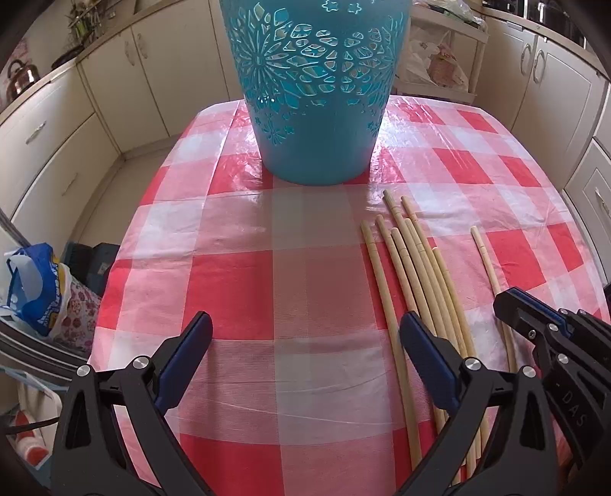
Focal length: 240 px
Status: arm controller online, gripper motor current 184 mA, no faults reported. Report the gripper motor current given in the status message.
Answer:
The gripper motor current is 184 mA.
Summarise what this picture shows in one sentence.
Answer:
A black gripper reaches over a checked table in a kitchen, with several thin wooden sticks lying near a turquoise container.
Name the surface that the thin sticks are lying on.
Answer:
A red-and-white checked tablecloth
Please report the distance between the lens and the red-and-white checked table near x=237, y=275. Report lengths in cm. Roughly is fine. Answer in JSON.
Answer:
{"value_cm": 14}
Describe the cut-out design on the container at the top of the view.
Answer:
It has a lacy pattern of flower-like or snowflake-like bursts with small star shapes above.
